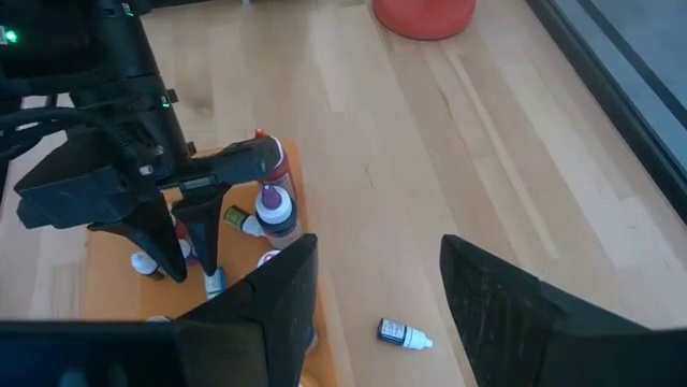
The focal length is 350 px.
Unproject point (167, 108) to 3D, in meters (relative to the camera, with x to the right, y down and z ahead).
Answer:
(-0.120, -0.058, 0.236)

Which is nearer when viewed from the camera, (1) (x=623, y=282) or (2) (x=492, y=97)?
(1) (x=623, y=282)

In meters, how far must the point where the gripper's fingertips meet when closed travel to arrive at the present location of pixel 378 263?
0.247

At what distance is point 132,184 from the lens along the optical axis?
22.4cm

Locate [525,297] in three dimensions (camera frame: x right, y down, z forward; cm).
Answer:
(3.4, 2.0, 6.6)

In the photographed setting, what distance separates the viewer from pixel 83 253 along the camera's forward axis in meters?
0.348

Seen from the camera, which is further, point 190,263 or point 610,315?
point 190,263

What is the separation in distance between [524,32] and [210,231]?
0.499m

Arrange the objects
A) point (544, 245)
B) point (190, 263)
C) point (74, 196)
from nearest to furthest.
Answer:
point (74, 196), point (190, 263), point (544, 245)

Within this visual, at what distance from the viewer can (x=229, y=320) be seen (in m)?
0.056

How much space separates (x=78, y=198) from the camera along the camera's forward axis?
21.1 centimetres

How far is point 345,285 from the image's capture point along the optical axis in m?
0.340

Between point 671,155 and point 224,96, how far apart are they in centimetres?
52.1

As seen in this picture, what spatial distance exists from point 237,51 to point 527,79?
387mm

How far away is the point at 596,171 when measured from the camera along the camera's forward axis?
39.9 cm

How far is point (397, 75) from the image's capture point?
17.90 inches

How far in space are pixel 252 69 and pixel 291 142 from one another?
0.132 m

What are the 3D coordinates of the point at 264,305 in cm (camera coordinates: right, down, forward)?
(-1.4, 2.0, 6.2)

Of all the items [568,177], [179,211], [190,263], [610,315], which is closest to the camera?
[610,315]

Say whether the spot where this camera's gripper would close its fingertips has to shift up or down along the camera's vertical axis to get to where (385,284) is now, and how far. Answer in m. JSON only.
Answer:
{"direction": "down", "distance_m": 0.070}

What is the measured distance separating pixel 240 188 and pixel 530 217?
0.315m

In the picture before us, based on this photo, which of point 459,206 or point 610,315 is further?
point 459,206

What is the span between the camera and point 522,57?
47.4 cm

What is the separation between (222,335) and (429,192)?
0.361 m

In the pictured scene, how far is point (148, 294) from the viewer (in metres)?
0.332

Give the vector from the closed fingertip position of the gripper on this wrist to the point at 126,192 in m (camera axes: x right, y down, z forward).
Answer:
(-0.149, -0.019, 0.112)

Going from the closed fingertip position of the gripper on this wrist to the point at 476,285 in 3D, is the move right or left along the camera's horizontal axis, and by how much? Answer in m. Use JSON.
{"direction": "right", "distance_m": 0.019}
